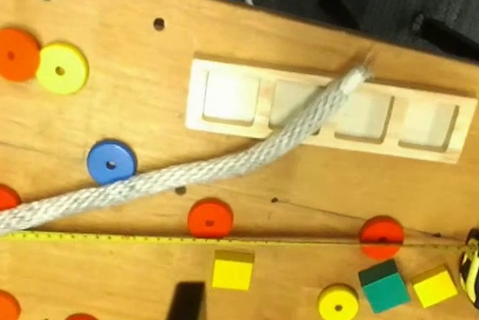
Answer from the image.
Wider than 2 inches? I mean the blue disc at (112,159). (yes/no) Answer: No
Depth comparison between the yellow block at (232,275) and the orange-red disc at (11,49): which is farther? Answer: The yellow block
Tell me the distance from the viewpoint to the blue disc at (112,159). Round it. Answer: Approximately 19 inches
